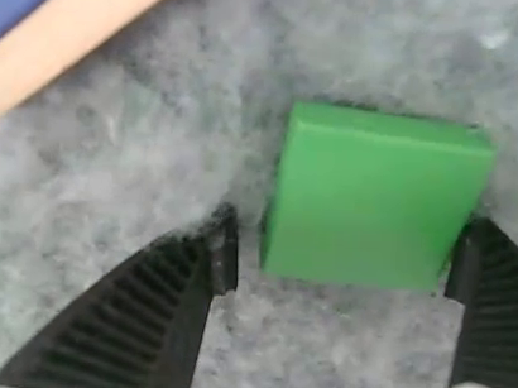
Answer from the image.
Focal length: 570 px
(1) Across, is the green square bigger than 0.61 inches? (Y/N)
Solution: Y
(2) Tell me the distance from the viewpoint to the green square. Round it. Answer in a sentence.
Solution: The green square is at a depth of 4 inches.
